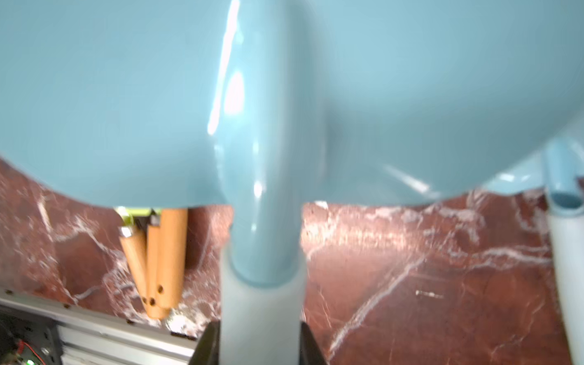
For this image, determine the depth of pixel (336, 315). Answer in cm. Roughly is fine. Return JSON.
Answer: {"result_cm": 24}
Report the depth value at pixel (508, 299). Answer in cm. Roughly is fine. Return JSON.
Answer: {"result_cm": 21}
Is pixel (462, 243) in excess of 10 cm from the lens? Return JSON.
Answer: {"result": true}
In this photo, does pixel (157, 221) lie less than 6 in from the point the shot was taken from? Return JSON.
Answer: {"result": false}
